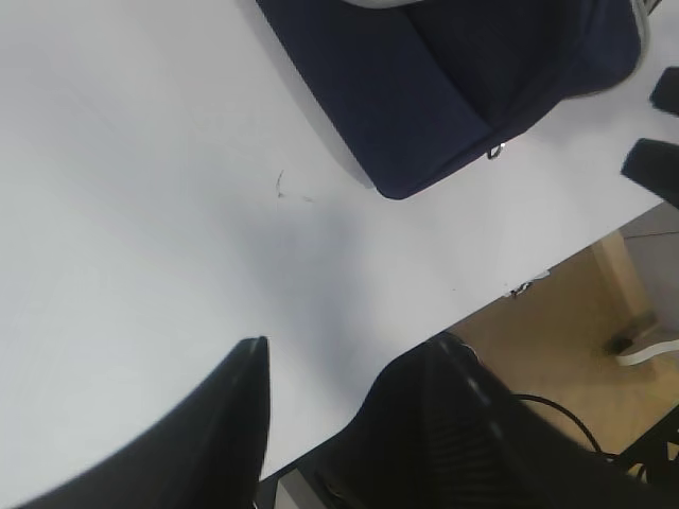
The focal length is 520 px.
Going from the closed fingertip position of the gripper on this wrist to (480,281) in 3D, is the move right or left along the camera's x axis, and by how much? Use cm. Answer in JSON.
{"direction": "right", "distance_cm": 11.4}

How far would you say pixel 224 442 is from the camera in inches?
3.12

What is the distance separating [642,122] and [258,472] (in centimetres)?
51.1

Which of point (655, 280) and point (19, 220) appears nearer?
point (19, 220)

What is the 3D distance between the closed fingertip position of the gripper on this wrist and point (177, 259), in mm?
273

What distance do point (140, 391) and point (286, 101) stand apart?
0.232m

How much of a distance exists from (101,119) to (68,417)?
199 mm

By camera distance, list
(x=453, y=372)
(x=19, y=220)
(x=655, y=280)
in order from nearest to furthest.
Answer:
(x=453, y=372), (x=19, y=220), (x=655, y=280)

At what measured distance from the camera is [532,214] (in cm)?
45.2

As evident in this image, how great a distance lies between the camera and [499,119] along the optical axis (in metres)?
0.283

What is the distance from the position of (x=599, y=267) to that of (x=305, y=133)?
1.220 meters

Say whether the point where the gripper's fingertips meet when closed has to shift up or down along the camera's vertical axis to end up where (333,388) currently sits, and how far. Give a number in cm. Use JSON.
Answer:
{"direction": "down", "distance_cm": 8.2}

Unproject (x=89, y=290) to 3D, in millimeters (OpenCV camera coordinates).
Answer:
(-166, 36, 350)

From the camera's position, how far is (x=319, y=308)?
0.394 metres

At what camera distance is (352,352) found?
1.308 ft

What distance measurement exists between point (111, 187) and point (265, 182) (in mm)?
105

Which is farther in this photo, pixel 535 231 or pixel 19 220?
pixel 535 231

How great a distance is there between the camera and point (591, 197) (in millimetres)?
470

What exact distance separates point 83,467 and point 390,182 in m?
0.274

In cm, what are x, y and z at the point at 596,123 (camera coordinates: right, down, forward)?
(23.3, -10.3, 47.7)

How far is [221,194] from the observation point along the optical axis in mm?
379

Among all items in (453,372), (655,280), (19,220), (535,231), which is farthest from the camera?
(655,280)

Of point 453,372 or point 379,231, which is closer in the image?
point 453,372

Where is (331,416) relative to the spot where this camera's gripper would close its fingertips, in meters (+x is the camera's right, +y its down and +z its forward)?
(-0.008, 0.102, 0.270)

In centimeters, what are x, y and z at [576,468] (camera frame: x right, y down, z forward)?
(3.1, 3.1, 7.0)

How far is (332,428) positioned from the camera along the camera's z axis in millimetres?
390

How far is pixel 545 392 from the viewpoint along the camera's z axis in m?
1.308
